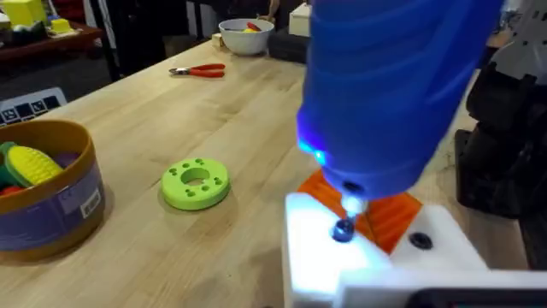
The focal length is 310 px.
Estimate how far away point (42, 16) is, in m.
1.385
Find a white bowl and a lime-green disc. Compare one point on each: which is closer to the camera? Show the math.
White bowl: at (246, 36), depth ~ 80.9 cm
Lime-green disc: at (195, 182), depth ~ 42.7 cm
Compare the depths: 42.7 < 80.9
Closer to the camera: lime-green disc
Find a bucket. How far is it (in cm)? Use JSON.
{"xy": [43, 205], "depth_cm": 28.9}
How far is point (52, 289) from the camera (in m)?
0.302
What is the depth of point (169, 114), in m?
0.590
